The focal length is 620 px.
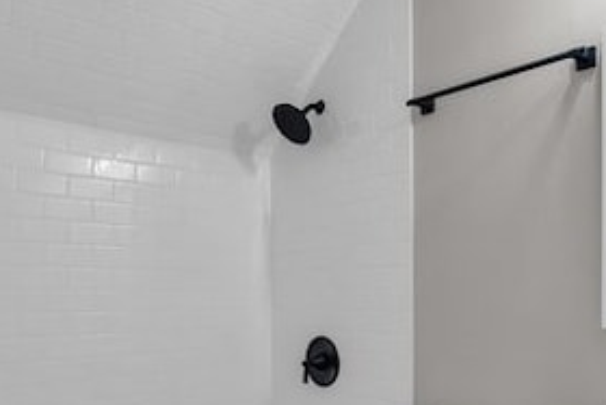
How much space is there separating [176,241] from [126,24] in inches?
31.2

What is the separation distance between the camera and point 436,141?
2.04 m

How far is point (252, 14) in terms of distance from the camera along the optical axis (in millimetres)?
2282

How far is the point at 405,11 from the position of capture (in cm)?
222

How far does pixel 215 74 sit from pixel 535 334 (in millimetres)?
1482

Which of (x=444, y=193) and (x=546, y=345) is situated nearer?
(x=546, y=345)

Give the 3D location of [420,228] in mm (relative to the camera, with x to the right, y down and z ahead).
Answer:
(401, 94, 2055)

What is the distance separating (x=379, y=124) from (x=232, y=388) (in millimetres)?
1224

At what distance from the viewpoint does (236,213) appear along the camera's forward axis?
263cm

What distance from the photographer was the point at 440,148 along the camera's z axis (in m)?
2.02

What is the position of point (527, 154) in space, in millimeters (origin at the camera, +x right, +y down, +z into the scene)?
(652, -131, 1780)

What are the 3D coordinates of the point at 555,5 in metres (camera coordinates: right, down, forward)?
(0.70, -0.53, 1.76)

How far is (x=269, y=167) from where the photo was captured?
2.72 metres

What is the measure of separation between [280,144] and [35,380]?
51.3 inches

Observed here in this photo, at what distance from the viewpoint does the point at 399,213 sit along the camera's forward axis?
2.13m

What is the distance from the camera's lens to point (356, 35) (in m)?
2.38

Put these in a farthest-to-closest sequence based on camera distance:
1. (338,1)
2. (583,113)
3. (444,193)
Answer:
(338,1)
(444,193)
(583,113)

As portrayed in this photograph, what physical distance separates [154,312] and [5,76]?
937mm

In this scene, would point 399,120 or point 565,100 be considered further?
point 399,120

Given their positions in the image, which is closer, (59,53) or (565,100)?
(565,100)

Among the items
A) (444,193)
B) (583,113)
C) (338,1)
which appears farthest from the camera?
(338,1)

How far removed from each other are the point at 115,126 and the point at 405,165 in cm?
107

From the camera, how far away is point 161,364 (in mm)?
2357
